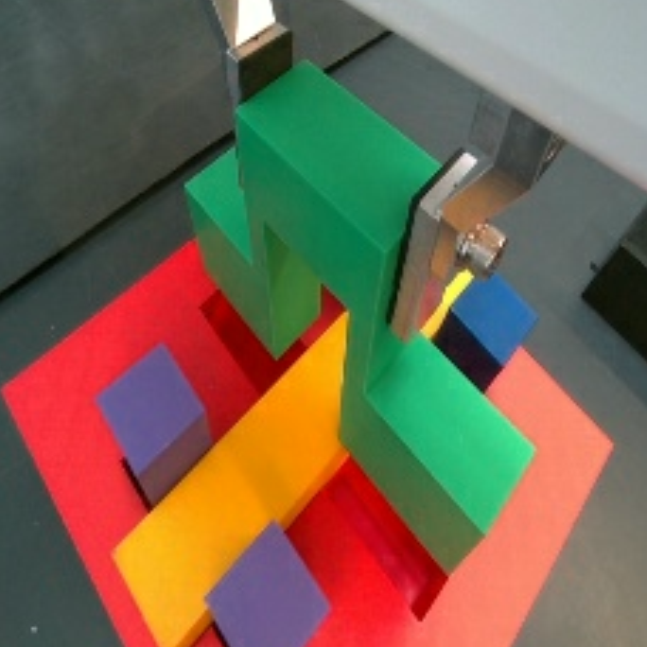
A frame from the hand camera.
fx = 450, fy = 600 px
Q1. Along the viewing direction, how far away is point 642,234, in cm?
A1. ~37.1 centimeters

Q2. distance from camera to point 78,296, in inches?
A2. ~12.0 inches

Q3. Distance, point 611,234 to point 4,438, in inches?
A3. ~18.7 inches

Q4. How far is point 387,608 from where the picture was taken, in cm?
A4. ~19.9 centimeters

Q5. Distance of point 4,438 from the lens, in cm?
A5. ~25.8 centimeters

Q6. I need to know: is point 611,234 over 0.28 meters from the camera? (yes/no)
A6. Yes

